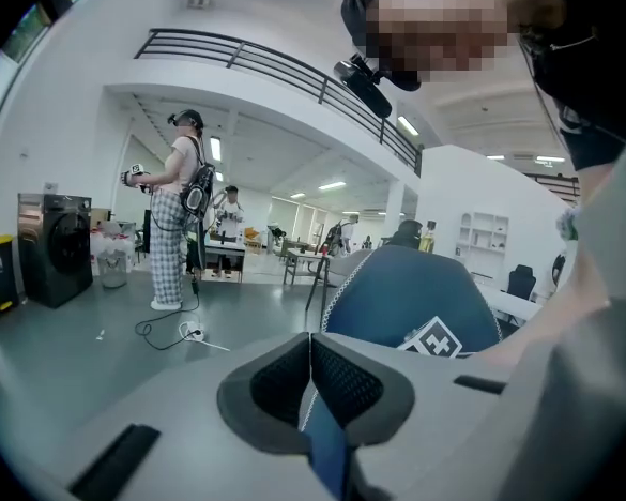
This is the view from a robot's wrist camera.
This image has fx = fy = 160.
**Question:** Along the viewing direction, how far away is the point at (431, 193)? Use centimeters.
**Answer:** 319.9 cm.

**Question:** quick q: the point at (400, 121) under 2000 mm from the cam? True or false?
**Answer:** False

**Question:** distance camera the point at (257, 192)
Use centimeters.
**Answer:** Estimated at 570.5 cm.

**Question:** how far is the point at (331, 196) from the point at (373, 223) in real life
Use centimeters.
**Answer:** Approximately 202.1 cm.

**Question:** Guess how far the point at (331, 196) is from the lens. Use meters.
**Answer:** Looks like 5.751 m.

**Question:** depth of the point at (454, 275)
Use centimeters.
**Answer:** The point at (454, 275) sits about 33.0 cm away.

